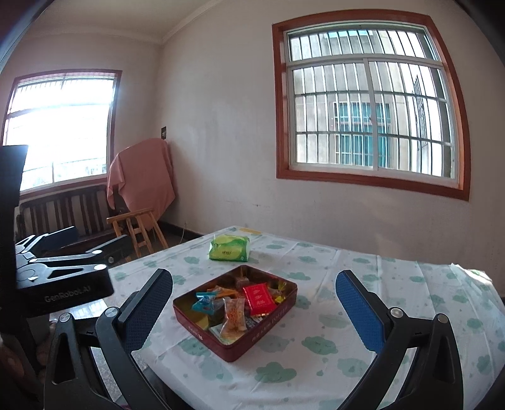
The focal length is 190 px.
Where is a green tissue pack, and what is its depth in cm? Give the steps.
Location: (230, 248)
Opposite edges: (209, 246), (249, 249)
Span in pixels = √((249 − 209)² + (249 − 246)²) = 40 px
Physical span ≈ 13.9 cm
Depth = focal length × physical span ÷ span in pixels = 190 × 13.9 ÷ 40 = 66.0 cm
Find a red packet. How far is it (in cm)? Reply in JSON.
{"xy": [259, 298], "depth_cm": 40.3}
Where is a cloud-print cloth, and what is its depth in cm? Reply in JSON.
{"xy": [347, 330], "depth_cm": 31.6}
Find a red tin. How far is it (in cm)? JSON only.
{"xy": [257, 332], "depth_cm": 30.4}
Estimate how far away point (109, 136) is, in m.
2.120
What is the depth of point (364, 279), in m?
0.493
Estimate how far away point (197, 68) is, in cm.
189.5
